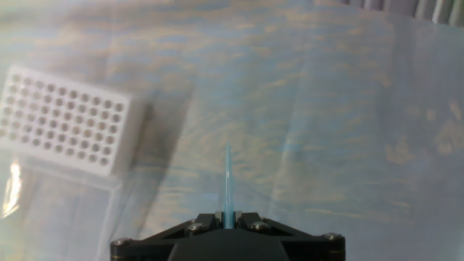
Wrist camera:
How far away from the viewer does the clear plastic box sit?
351 mm
